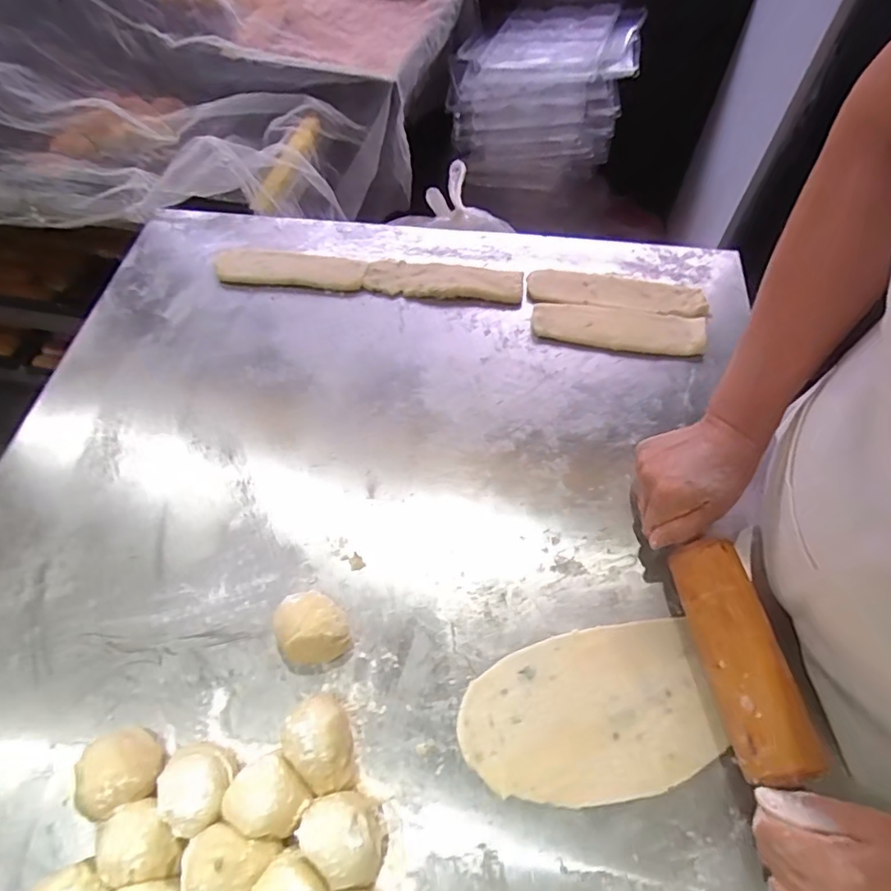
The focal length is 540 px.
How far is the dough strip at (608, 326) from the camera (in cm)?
62.4
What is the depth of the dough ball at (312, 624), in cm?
44.6
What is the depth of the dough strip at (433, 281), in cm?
67.4
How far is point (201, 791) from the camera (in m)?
0.37
